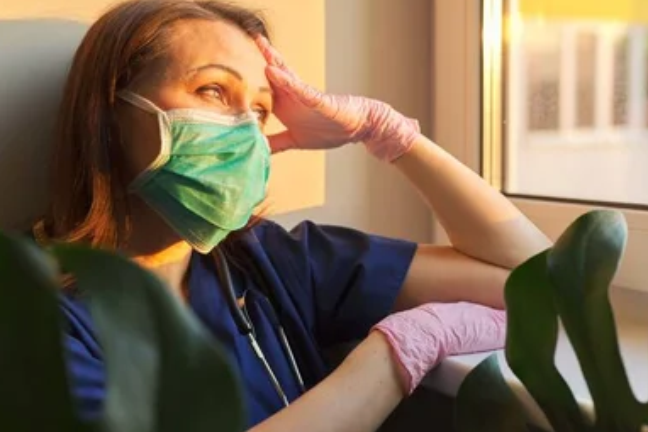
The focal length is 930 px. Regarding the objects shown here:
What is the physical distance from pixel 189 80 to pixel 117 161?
13cm

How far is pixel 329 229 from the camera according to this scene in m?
1.26

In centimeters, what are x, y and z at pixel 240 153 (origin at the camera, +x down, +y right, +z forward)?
(-7, -9, 104)

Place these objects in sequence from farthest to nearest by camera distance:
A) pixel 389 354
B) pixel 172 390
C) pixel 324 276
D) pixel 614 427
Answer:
pixel 324 276 > pixel 389 354 > pixel 614 427 > pixel 172 390

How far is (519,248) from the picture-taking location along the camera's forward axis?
4.08ft

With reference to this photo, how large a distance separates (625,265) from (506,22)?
1.39ft

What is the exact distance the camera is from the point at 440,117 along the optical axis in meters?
1.51

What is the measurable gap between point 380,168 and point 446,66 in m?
0.19

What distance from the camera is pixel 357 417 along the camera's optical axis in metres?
0.95

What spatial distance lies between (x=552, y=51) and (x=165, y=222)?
2.30ft

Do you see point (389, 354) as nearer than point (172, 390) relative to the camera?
No

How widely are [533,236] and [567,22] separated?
37 cm

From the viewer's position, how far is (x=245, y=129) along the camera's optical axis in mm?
1048

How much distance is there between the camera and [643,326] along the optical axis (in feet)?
4.10

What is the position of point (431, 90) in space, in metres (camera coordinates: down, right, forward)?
(-0.20, 0.17, 1.52)

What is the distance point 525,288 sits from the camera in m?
0.63

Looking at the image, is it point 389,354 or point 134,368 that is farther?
point 389,354

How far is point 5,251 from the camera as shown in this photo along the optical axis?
39cm

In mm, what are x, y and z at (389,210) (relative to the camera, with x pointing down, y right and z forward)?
(-8, 102, 1477)

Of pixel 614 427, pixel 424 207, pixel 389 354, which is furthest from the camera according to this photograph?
pixel 424 207

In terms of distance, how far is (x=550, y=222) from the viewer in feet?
4.66

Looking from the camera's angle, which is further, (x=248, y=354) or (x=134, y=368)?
(x=248, y=354)

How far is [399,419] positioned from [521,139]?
512 millimetres
